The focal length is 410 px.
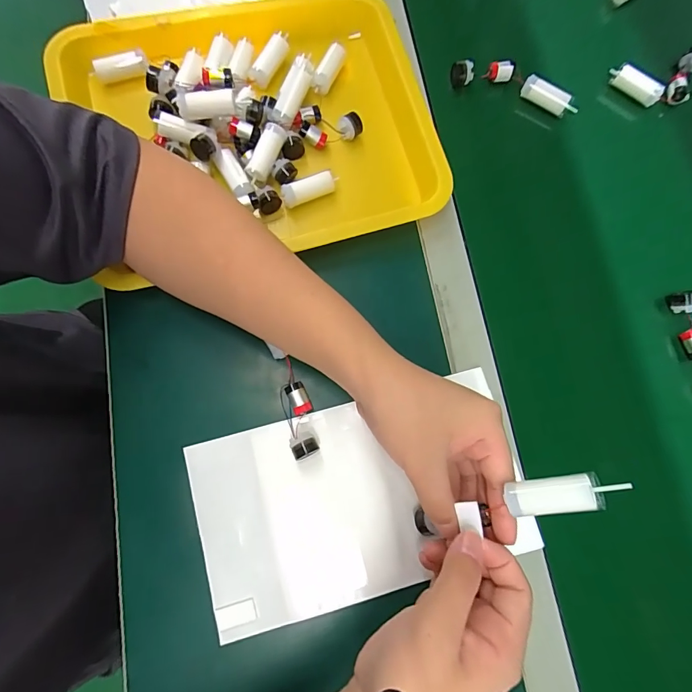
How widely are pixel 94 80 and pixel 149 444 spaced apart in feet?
1.171

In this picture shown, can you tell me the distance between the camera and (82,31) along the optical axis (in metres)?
0.378

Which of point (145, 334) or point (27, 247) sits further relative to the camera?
point (145, 334)

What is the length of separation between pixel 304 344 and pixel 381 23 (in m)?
0.370

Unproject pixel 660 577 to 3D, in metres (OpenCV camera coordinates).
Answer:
(0.521, 0.383, 0.674)

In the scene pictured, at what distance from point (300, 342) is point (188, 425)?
0.133 metres

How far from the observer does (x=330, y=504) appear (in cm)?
33.1

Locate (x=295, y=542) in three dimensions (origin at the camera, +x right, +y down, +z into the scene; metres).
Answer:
(-0.040, 0.156, 0.323)

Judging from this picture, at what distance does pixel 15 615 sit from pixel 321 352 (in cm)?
24.4

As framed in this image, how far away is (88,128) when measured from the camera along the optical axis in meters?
0.262

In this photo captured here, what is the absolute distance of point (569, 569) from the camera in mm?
723

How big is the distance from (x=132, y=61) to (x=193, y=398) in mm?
329

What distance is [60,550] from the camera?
28.1cm

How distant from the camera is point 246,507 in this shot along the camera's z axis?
0.330 meters

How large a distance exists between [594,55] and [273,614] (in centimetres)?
71.6

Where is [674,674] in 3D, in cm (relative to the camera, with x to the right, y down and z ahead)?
(47.2, 47.2, 58.6)

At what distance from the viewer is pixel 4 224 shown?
0.727ft

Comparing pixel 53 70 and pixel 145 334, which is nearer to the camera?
pixel 145 334

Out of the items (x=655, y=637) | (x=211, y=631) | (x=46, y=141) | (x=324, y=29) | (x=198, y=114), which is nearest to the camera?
(x=46, y=141)

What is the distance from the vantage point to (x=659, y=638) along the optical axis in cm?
62.3

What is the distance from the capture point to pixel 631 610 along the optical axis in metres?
0.652

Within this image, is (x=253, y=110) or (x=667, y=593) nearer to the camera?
(x=253, y=110)

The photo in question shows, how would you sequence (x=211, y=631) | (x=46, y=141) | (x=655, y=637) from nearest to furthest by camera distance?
(x=46, y=141) → (x=211, y=631) → (x=655, y=637)
